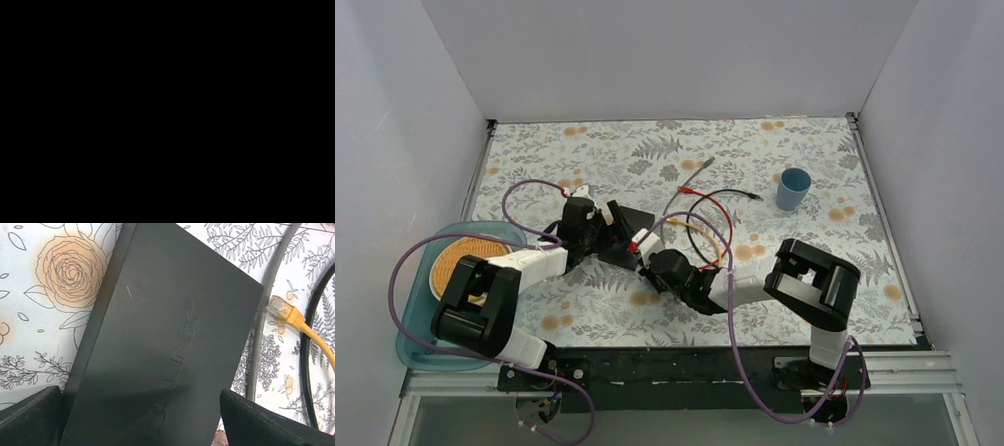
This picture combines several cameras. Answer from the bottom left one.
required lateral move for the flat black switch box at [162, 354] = right
